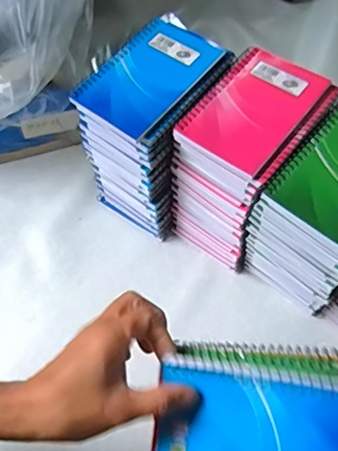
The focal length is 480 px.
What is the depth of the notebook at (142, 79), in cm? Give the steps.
Opposite edges: (72, 100), (231, 54)
Real size ≈ 15.5 cm
Size in the image = √((231 − 72)² + (100 − 54)²) = 166 px
Depth = focal length × real size / size in the image = 480 × 15.5 / 166 = 44.8 cm
